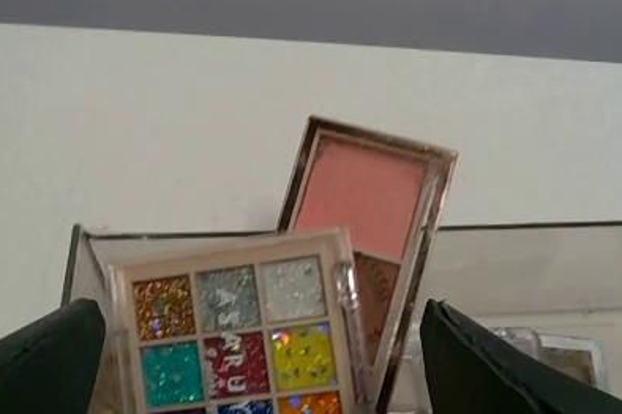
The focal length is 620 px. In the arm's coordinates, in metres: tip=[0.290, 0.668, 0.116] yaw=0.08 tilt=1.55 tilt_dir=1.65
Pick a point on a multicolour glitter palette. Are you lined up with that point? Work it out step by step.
Multicolour glitter palette: pixel (242, 337)
Going straight down, the gripper lands at: (255, 371)
Offset right in the image ≈ -0.004 m
Offset up in the image ≈ 0.008 m
Image right, in the arm's axes = (cos(yaw), sin(yaw)) = (cos(0.08), sin(0.08)) = (0.997, 0.080)
Image up, in the arm's axes = (-sin(yaw), cos(yaw)) = (-0.080, 0.997)
Move = offset right · image right + offset up · image up = -0.004 · (0.997, 0.080) + 0.008 · (-0.080, 0.997) = (-0.005, 0.008) m
Target = tip + move = (0.290, 0.668) + (-0.005, 0.008) = (0.285, 0.676) m
Distance to move = √((-0.005)² + 0.008²) = 0.009 m
Lined up (within 0.02 m)? 0.009 < 0.02, so yes
